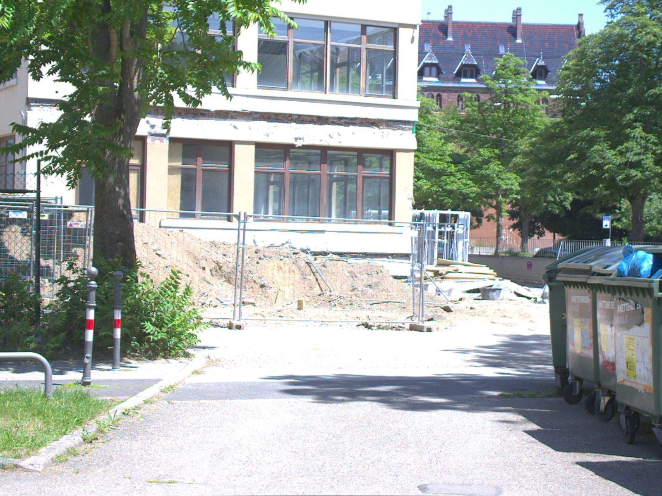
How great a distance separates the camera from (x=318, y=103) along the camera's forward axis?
46001mm

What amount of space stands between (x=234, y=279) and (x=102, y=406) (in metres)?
22.2

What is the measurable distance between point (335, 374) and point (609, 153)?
39.5 meters

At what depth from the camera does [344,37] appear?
46698mm

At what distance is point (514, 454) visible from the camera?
1048 cm

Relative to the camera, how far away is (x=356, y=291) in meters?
34.7

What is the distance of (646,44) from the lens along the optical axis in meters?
56.1

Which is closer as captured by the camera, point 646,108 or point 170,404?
point 170,404

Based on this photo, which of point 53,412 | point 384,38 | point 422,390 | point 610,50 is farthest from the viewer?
point 610,50

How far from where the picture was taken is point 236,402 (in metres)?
13.5

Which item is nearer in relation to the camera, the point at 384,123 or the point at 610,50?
the point at 384,123

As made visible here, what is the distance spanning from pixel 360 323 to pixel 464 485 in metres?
20.0

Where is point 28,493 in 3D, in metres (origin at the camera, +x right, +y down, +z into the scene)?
(-1.77, 1.43, 8.27)

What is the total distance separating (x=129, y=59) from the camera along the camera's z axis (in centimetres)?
1683

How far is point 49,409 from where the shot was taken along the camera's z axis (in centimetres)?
1095

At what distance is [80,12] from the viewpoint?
1356 cm

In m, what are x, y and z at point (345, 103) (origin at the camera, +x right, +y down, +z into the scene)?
(0.49, -4.69, 46.44)

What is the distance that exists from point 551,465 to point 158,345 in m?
7.32

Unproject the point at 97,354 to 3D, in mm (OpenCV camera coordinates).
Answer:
(-2639, 1201, 15997)

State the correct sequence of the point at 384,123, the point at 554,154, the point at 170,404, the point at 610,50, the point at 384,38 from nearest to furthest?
the point at 170,404 → the point at 384,123 → the point at 384,38 → the point at 610,50 → the point at 554,154

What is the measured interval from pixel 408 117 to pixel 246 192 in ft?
20.7

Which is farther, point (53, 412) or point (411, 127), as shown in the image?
point (411, 127)

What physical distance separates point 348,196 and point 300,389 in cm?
3842
